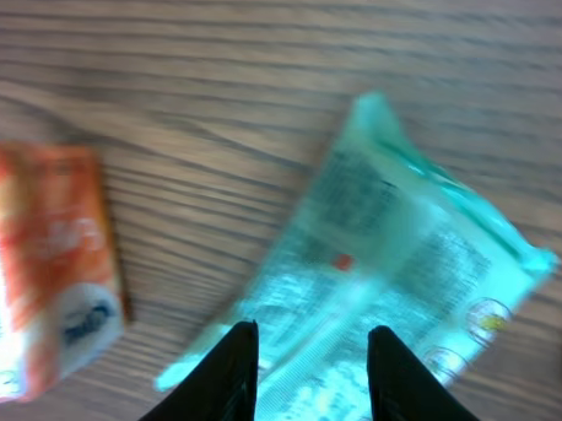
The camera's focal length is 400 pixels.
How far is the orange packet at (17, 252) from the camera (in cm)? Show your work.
Real size ≈ 7.3 cm
Opposite edges: (1, 144), (39, 393)
Size in pixels = √((39 - 1)² + (393 - 144)²) = 252 px
Distance from the camera = focal length × real size / size in pixels = 400 × 7.3 / 252 = 11.6 cm
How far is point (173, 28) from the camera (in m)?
0.147
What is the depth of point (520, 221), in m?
0.139
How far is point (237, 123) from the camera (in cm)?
14.7
